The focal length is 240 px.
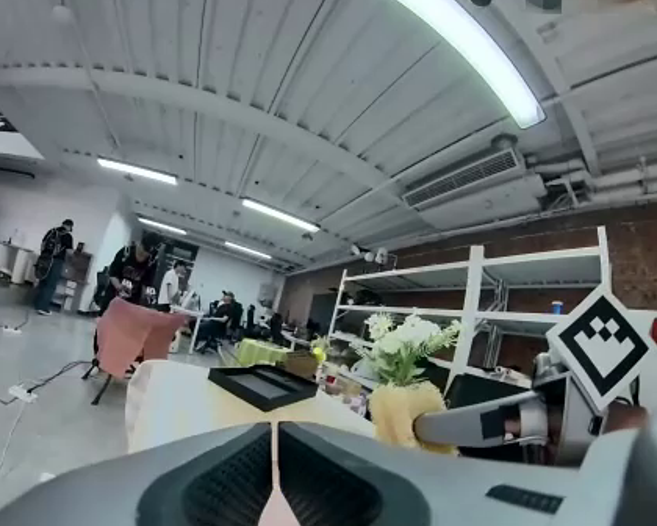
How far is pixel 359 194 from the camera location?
3.30 meters

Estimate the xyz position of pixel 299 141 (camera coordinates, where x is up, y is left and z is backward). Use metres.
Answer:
(1.230, 0.249, -2.318)

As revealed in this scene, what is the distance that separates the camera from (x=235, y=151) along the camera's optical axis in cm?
276.7

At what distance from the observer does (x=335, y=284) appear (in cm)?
452.0

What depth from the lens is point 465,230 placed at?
9.113 ft

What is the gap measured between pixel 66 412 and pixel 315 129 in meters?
3.21

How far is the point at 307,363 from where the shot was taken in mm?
1264

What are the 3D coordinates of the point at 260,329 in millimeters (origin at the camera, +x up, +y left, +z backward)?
(-1317, 1333, -4418)

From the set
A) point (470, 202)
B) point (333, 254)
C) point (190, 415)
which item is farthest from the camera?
point (333, 254)

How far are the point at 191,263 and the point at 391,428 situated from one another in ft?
17.79

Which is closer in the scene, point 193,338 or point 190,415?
point 190,415

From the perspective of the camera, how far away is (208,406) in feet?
1.30

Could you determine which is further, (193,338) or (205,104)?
(193,338)

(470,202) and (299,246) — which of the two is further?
(299,246)

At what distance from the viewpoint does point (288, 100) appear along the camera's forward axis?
202.4 cm

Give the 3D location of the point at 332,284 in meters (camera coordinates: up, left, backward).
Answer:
(-0.399, -0.081, -4.570)

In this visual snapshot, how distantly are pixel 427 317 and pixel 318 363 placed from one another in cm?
149.7

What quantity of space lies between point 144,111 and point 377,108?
249.6 cm

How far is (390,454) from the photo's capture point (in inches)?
2.65

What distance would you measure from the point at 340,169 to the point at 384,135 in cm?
56.7

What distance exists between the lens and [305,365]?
1258 mm

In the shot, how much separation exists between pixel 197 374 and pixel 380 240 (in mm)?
3967

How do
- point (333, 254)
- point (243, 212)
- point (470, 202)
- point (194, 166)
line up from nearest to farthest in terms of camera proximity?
point (470, 202) → point (194, 166) → point (243, 212) → point (333, 254)
